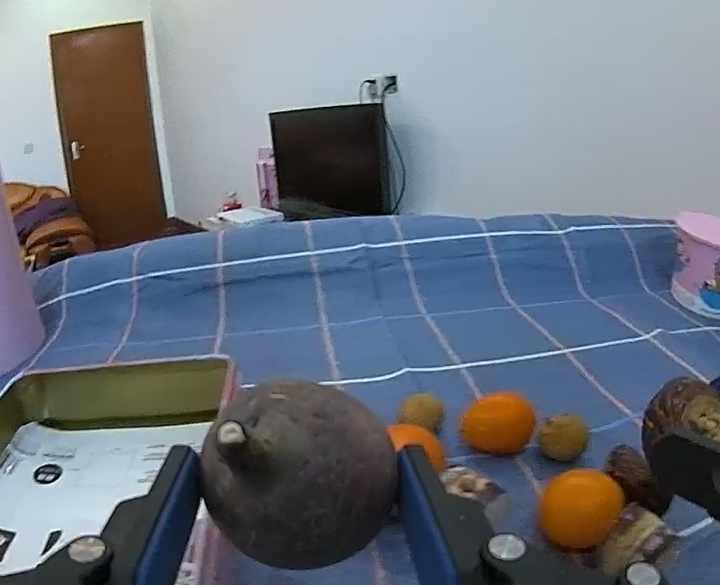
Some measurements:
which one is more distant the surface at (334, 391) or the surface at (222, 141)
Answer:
surface at (222, 141)
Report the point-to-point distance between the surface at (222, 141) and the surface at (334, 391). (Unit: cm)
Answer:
320.6
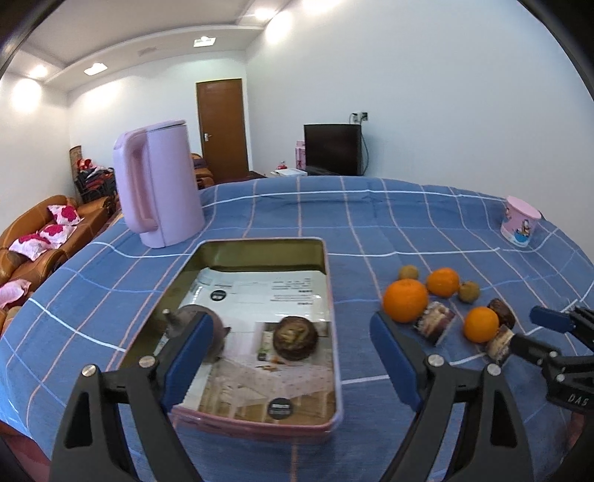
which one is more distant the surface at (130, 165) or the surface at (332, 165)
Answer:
surface at (332, 165)
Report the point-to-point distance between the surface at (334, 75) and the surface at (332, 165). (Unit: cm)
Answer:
87.8
